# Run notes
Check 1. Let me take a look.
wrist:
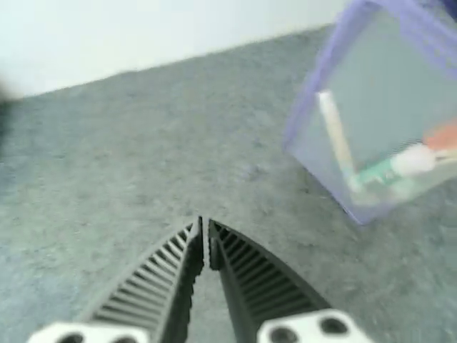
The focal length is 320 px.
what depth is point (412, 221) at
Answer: 33.8 cm
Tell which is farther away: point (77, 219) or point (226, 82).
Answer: Point (226, 82)
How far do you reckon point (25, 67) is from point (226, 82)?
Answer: 28.2 cm
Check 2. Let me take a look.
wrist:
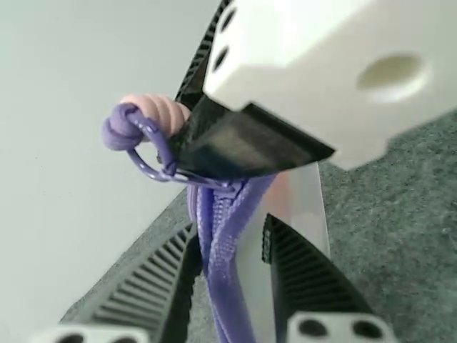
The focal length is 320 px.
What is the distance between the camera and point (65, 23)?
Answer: 40.5 cm
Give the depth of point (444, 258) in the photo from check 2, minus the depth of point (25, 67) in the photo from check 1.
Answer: -18.4 cm
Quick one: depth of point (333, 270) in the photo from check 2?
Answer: 9.4 cm
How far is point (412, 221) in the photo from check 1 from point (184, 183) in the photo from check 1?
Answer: 25.3 cm
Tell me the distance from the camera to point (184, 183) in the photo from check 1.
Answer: 38.9 cm
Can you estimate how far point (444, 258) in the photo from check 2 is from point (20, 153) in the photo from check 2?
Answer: 47.2 cm
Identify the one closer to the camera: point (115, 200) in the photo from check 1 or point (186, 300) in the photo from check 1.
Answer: Point (186, 300) in the photo from check 1
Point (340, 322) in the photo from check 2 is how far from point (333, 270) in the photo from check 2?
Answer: 2.2 cm
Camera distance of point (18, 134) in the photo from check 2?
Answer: 40.2 cm
